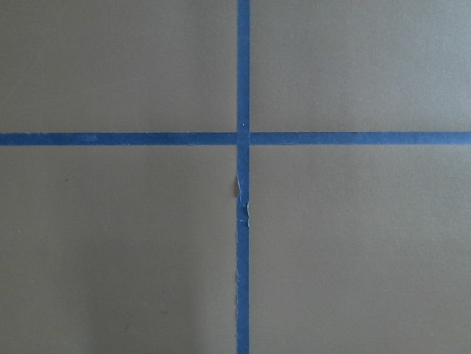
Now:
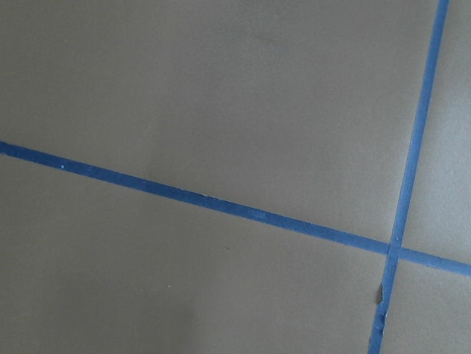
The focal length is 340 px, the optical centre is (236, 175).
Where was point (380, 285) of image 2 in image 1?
[235, 177]
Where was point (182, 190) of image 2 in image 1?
[4, 134]
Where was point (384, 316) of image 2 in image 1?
[246, 207]
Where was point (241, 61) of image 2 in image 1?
out of view
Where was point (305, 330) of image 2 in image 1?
[166, 240]
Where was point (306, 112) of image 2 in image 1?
[113, 15]
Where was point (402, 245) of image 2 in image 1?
[251, 131]
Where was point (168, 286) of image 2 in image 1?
[18, 232]
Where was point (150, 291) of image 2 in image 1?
[2, 241]
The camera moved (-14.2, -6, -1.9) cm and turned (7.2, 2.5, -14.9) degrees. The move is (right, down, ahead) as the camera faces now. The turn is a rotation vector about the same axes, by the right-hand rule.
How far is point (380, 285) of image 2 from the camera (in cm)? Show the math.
Match in image 1: (235, 177)
Lens distortion: small
Without the rotation = (235, 177) rotated by (-7.2, -2.5, 14.9) degrees = (214, 217)
Parallax in x = 214 - 380 = -166 px
Pixels from centre = 214 - 236 = -22 px
Depth = (focal length · move right - pixels from centre · move ahead) / parallax = (340 · (-14.2) - (-22) · (-1.9)) / (-166) = (-4828 - 41.8) / (-166) = -4869.8 / (-166) = 29.3 cm
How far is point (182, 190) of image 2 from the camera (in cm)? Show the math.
Match in image 1: (4, 134)
Lens distortion: small
Without the rotation = (4, 134) rotated by (-7.2, -2.5, 14.9) degrees = (0, 115)
Parallax in x = 0 - 182 = -182 px
Pixels from centre = 0 - 236 = -236 px
Depth = (focal length · move right - pixels from centre · move ahead) / parallax = (340 · (-14.2) - (-236) · (-1.9)) / (-182) = (-4828 - 448.4) / (-182) = -5276.4 / (-182) = 29.0 cm
